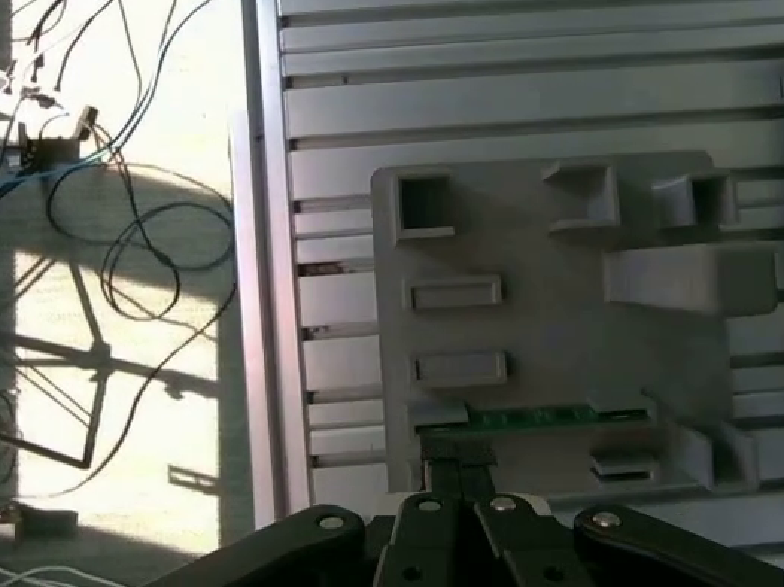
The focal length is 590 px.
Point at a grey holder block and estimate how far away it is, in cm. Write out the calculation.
Location: (716, 280)
Edge pixels: (690, 245), (690, 310)
Apparent size = 310 - 245 = 65 px
Real size: about 2.7 cm
Distance = focal length * real size / apparent size = 590 * 2.7 / 65 = 24.5 cm
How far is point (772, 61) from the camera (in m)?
0.381
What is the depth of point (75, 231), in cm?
118.6
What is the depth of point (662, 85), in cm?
37.9
